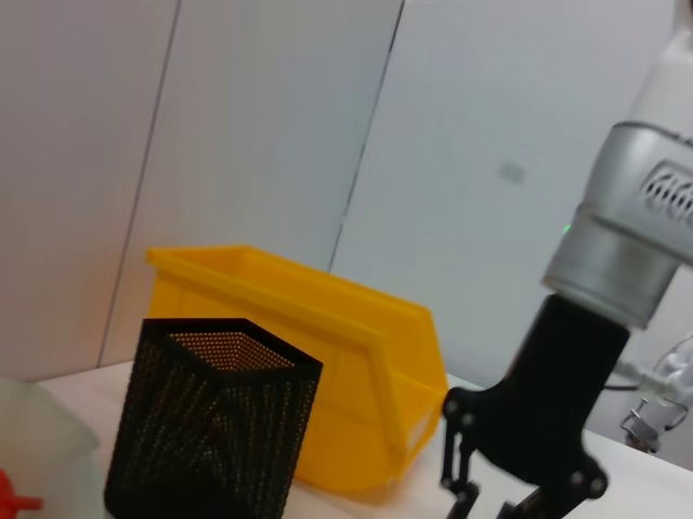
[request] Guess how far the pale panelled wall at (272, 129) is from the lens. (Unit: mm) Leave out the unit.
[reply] 675
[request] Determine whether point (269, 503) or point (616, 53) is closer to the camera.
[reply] point (269, 503)
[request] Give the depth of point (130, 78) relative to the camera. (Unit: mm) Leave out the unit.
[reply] 485
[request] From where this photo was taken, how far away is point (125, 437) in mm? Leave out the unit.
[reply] 353
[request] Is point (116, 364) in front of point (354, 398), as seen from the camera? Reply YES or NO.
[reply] NO
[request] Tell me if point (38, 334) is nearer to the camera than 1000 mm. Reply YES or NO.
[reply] YES
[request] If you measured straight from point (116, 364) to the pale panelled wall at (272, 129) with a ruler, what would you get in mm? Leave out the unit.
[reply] 277
